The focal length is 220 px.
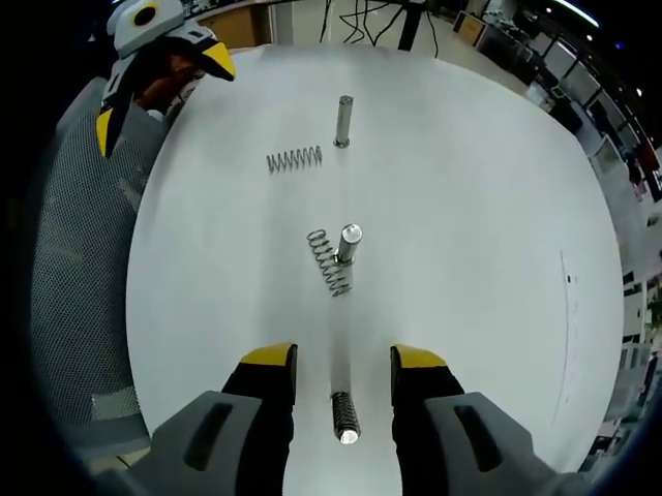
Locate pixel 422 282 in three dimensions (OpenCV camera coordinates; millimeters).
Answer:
(70, 25, 175)

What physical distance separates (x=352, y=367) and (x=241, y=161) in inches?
8.55

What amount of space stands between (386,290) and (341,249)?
5.6cm

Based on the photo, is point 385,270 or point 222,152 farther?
point 222,152

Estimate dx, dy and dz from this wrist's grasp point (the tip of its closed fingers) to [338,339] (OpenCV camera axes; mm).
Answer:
(-4, 5, 34)

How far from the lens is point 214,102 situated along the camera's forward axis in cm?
22.2

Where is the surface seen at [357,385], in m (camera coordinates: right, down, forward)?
(0.014, 0.105, 0.150)

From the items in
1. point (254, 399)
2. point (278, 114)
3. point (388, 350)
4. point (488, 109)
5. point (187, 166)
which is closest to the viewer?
point (254, 399)

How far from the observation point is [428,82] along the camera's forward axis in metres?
0.26

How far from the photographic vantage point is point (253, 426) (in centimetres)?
4.7

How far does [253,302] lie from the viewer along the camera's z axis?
0.16m

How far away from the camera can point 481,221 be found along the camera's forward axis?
19.6cm

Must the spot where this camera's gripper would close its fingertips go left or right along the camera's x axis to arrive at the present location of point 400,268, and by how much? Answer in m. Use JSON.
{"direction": "right", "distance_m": 0.047}

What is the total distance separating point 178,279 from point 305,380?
143mm

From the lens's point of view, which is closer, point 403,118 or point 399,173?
point 399,173

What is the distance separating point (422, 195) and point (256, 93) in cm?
25.7

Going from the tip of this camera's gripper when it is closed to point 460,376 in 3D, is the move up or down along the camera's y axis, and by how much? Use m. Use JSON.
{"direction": "down", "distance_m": 0.052}

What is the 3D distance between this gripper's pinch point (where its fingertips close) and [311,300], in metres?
0.05

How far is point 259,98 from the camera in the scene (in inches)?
8.80

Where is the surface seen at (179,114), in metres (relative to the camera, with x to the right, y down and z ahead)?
(-0.245, -0.212, 0.216)

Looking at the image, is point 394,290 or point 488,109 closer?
point 394,290

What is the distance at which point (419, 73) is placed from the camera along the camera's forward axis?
26.9 centimetres

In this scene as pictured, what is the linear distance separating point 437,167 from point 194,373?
12.35 inches

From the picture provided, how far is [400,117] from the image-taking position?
0.742ft

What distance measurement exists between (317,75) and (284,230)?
0.25m

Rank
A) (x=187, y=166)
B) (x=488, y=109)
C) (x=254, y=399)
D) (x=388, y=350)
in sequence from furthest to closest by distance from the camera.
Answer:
(x=488, y=109)
(x=187, y=166)
(x=388, y=350)
(x=254, y=399)

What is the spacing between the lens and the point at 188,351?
14.5 cm
